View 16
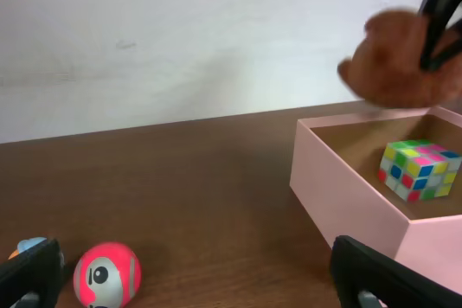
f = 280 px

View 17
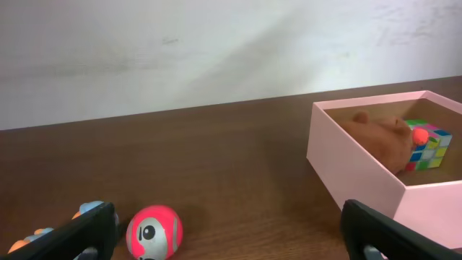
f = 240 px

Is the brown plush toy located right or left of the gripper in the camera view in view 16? right
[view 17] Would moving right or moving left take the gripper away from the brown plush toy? left
